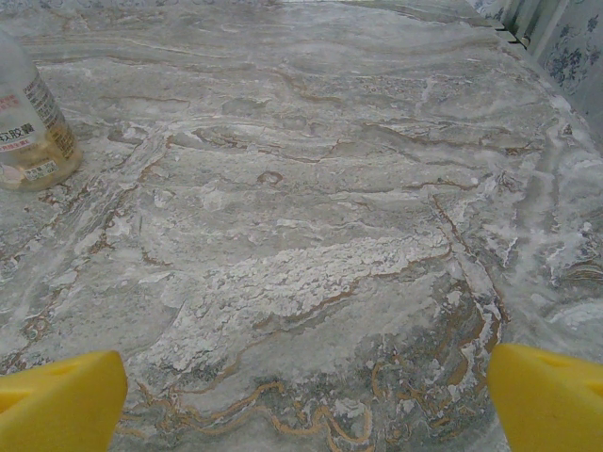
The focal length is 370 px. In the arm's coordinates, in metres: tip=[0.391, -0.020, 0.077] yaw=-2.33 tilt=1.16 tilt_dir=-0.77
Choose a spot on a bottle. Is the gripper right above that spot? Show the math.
Bottle: at (40, 154)
Going straight down, the gripper lands at: (303, 424)
Offset right in the image ~ -0.140 m
Offset up in the image ~ 0.125 m
Image right, in the arm's axes = (cos(yaw), sin(yaw)) = (cos(-2.33), sin(-2.33)) = (-0.688, -0.725)
Image up, in the arm's axes = (-sin(yaw), cos(yaw)) = (0.725, -0.688)
Move = offset right * image right + offset up * image up = -0.140 * (-0.688, -0.725) + 0.125 * (0.725, -0.688) = (0.187, 0.016) m
New position = tip + move = (0.391, -0.020) + (0.187, 0.016) = (0.578, -0.004) m
Distance to move = sqrt(0.187**2 + 0.016**2) = 0.188 m
Lined up (within 0.02 m)? 0.188 >= 0.02, so no
